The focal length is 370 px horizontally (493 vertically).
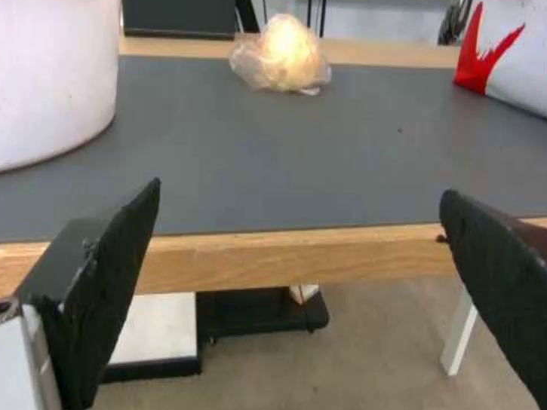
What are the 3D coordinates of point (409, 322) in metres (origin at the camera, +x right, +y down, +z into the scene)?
(0.509, 0.329, 1.369)

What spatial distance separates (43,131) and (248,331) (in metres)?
1.069

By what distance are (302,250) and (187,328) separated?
93.1 centimetres

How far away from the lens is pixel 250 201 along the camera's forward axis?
0.780 feet

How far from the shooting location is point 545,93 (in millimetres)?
393

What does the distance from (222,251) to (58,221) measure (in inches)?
3.68

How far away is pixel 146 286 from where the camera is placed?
8.18 inches

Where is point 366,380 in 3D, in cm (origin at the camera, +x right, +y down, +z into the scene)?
(29.5, 41.9, 116.0)

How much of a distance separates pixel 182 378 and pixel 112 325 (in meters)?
1.108

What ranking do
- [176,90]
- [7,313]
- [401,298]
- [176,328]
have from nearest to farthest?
[7,313] → [176,90] → [176,328] → [401,298]

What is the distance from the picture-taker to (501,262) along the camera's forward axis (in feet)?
0.321

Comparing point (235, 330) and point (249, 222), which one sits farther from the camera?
point (235, 330)

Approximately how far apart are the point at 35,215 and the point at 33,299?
15.8 centimetres

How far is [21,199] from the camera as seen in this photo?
216mm

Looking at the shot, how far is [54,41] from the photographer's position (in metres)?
0.219

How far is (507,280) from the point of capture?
9.5 centimetres

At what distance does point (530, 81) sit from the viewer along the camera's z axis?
1.328 feet

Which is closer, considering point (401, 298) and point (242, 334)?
point (242, 334)

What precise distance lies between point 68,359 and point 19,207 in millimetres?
173

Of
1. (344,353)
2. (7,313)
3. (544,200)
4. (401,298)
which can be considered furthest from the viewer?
(401,298)

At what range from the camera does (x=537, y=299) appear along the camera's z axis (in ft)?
0.281

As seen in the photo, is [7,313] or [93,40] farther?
[93,40]

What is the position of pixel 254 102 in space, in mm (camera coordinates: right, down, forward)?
(-20, -82, 389)
